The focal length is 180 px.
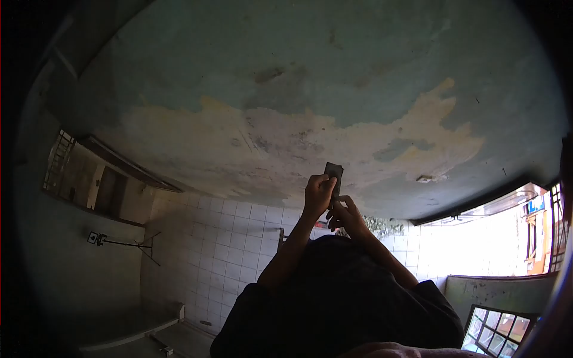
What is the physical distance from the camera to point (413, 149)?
655mm

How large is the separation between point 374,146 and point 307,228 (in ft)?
1.497

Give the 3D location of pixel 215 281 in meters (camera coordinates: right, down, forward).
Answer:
(-1.057, 1.370, 2.034)

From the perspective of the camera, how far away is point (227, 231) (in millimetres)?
2305

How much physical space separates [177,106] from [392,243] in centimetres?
248.9

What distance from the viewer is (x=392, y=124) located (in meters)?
0.547

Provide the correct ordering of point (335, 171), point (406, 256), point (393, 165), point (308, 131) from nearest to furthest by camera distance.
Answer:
point (335, 171) < point (308, 131) < point (393, 165) < point (406, 256)

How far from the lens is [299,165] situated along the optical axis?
101.7 centimetres

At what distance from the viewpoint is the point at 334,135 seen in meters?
0.688

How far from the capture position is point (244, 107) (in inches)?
23.63

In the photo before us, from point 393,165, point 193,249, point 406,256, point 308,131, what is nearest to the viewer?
point 308,131

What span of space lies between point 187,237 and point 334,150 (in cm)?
251.9

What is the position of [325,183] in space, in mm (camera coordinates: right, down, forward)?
(92, 12, 530)

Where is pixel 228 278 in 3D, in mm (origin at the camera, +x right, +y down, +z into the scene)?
(-852, 1283, 2037)

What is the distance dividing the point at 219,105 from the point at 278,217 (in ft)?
5.969

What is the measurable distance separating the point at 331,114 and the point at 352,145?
0.679 feet

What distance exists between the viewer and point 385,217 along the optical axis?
2.091m

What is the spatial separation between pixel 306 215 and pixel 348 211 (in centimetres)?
11.2

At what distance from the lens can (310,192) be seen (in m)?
0.504

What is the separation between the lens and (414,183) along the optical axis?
99.0cm

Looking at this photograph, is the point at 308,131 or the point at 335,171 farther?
the point at 308,131

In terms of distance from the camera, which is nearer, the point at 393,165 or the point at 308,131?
the point at 308,131
